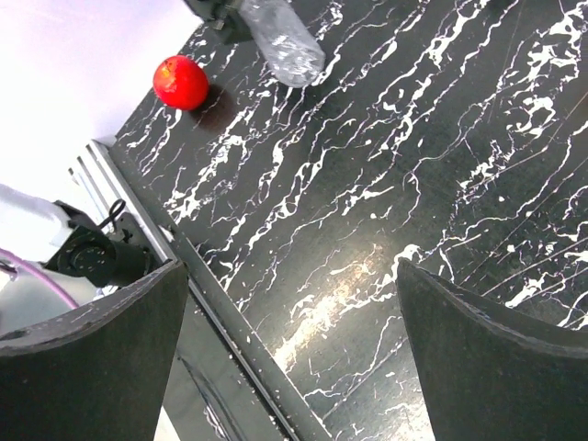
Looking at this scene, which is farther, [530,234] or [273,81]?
[273,81]

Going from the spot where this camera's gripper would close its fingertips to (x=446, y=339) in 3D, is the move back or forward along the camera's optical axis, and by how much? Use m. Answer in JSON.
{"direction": "back", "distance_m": 0.048}

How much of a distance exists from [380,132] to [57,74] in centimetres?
53.5

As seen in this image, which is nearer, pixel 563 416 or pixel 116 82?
pixel 563 416

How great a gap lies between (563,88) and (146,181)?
56.3 centimetres

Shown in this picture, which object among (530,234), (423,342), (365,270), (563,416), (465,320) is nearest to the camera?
(563,416)

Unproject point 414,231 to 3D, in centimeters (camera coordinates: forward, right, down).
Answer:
(37.4, 12.2, 0.8)

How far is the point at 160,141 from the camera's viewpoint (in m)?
0.593

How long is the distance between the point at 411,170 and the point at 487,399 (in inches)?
13.24

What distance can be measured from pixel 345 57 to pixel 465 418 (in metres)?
0.460

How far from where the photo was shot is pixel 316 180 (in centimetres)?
44.1

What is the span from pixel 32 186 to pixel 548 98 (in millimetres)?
819

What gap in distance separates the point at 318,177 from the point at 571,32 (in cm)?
29.2

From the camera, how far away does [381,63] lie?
0.439m

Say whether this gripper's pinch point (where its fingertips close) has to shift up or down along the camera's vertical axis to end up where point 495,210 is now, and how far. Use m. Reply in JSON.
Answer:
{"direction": "up", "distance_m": 0.032}

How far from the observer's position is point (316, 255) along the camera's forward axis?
0.418m

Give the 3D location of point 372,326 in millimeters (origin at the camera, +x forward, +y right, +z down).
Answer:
(371, 77, 105)

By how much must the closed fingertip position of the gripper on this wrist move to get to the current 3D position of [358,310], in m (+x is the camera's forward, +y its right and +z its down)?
(0.232, 0.067, 0.071)

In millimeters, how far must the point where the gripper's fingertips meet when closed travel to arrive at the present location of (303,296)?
272

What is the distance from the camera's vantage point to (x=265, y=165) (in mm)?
482

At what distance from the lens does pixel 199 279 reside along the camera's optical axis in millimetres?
495

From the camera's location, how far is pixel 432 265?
35.9cm

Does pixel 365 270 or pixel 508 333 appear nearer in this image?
pixel 508 333

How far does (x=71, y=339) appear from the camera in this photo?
0.072m

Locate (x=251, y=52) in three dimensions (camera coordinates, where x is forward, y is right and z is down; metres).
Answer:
(0.545, -0.071, -0.261)

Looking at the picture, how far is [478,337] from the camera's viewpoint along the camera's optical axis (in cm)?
8.4

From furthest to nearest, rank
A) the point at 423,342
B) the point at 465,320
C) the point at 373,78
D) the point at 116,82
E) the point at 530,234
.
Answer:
the point at 116,82, the point at 373,78, the point at 530,234, the point at 423,342, the point at 465,320
